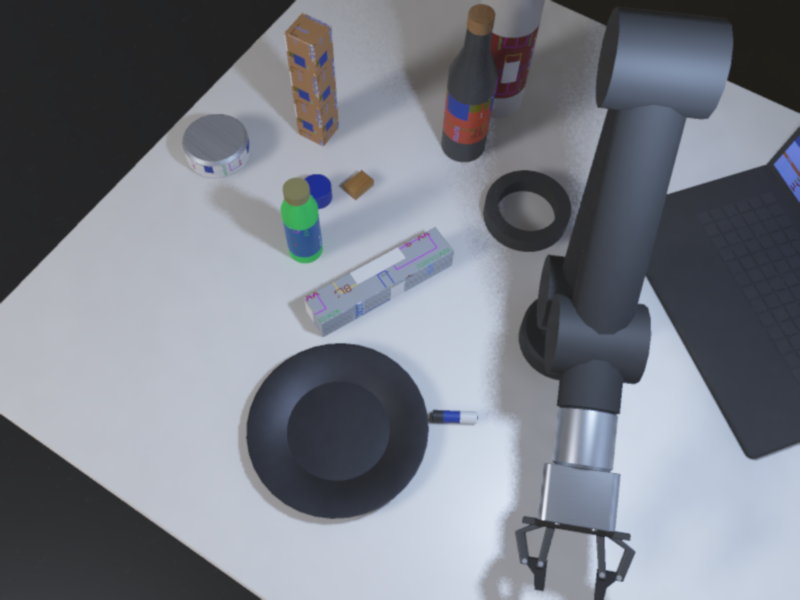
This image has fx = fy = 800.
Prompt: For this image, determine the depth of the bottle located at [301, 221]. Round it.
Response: Roughly 0.92 meters from the viewpoint.

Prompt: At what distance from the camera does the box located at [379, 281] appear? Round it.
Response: Roughly 0.95 meters from the viewpoint.

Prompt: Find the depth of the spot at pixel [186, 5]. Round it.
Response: It's roughly 2.46 meters from the lens.

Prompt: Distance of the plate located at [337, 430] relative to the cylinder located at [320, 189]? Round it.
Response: ~0.31 meters

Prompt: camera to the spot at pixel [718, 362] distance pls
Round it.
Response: Estimated at 0.94 meters.

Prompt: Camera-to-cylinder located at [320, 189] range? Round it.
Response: Approximately 1.02 meters.

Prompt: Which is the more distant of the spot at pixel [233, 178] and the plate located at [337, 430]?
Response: The spot at pixel [233, 178] is more distant.

